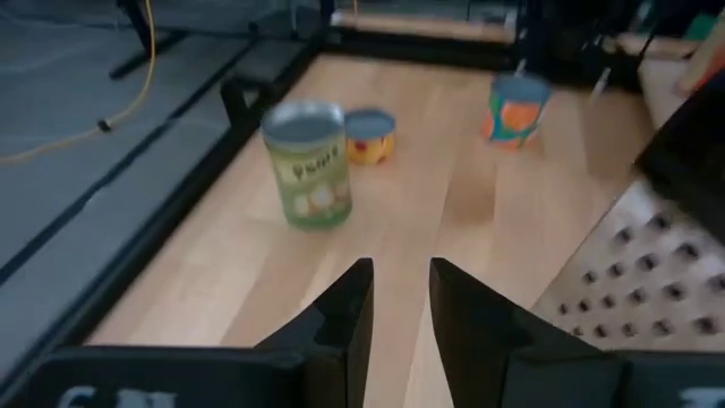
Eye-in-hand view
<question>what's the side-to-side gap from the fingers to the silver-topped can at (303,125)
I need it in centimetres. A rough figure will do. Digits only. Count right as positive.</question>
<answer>-6</answer>
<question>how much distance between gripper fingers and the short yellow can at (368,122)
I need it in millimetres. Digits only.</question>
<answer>314</answer>
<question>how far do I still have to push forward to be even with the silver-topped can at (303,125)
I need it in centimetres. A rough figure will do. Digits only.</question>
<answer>20</answer>
